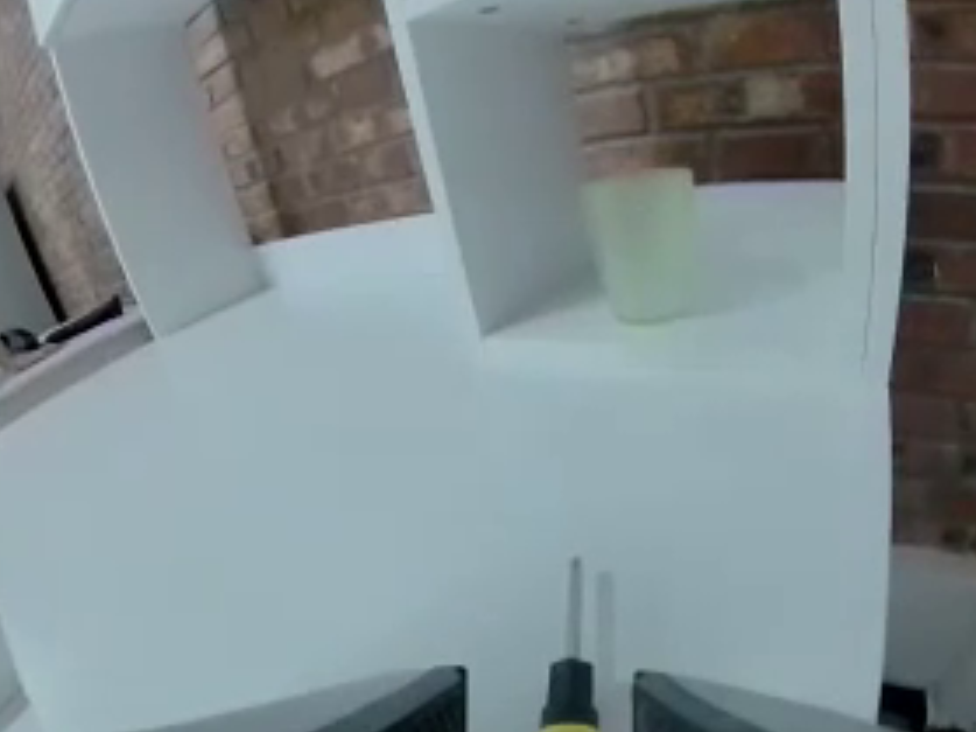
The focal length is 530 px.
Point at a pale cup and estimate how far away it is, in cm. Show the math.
Pixel: (648, 243)
Edge pixels: (636, 174), (657, 323)
Span in the image = sqrt((657 - 636)**2 + (323 - 174)**2) = 150 px
Physical span ~ 10.4 cm
Distance from the camera = focal length * physical span / span in the image = 530 * 10.4 / 150 = 36.7 cm
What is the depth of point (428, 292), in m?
0.624
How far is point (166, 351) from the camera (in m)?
0.702
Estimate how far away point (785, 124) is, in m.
0.490
